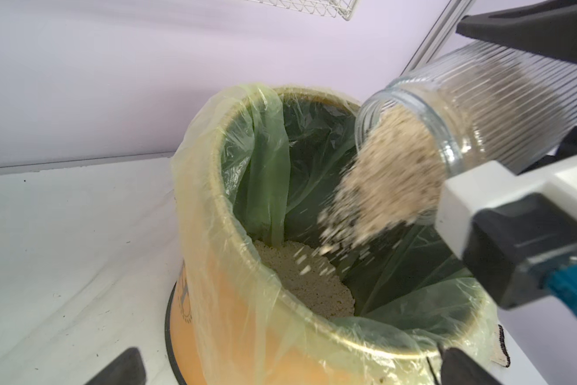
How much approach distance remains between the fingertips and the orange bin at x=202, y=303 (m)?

0.062

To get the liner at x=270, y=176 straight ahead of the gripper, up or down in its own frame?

down

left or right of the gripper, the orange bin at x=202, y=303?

left

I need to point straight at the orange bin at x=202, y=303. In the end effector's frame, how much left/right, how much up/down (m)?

left: 0.054, down: 0.038

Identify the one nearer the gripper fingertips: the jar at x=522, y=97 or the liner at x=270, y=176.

jar

